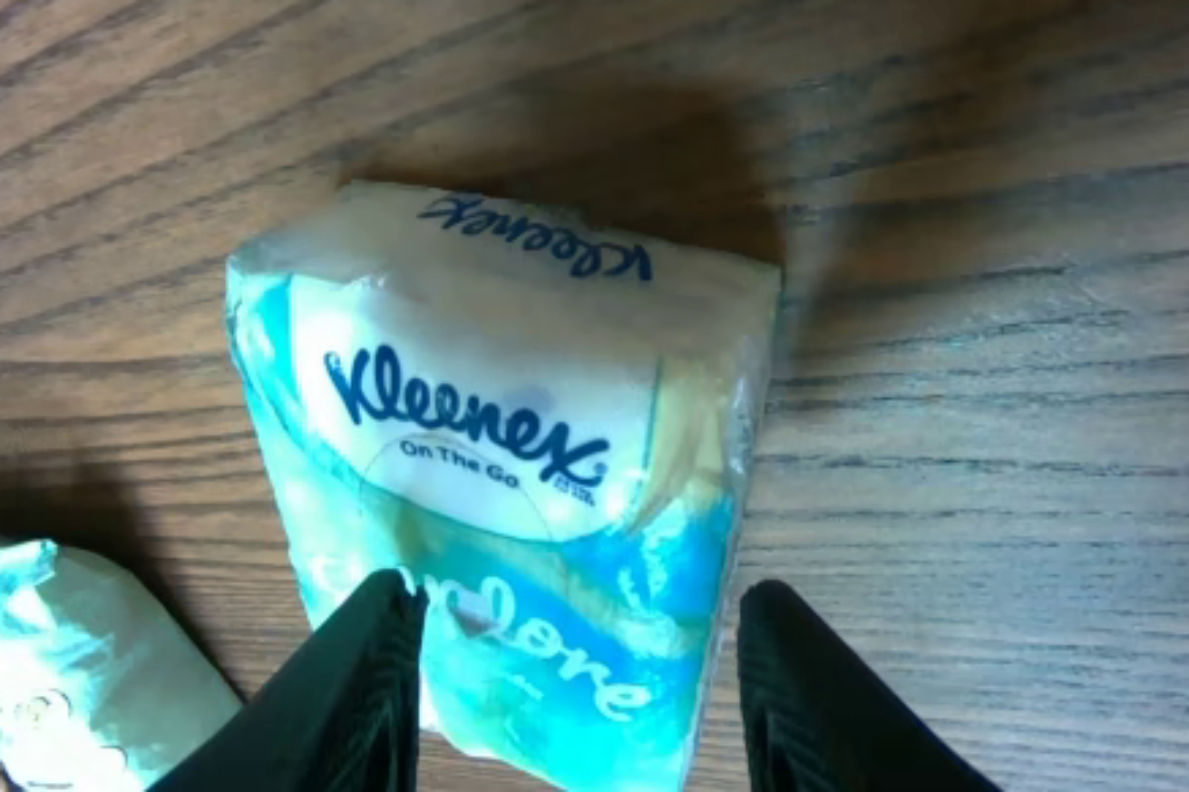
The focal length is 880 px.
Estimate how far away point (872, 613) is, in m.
0.12
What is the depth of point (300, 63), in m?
0.10
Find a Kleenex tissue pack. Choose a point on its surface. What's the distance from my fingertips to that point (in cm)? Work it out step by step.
Where the fingertips would meet: at (602, 621), depth: about 9.5 cm
Kleenex tissue pack: at (507, 357), depth: about 8.3 cm
Ahead = object depth - fingertip depth = 8.3 - 9.5 = -1.2 cm
Right of the fingertips: about -0.9 cm
Down from the fingertips: about -2.9 cm
Straight-line distance = sqrt(ahead^2 + right^2 + down^2) = sqrt((-1.2)^2 + (-0.9)^2 + (-2.9)^2) = 3.3 cm
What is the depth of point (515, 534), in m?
0.09
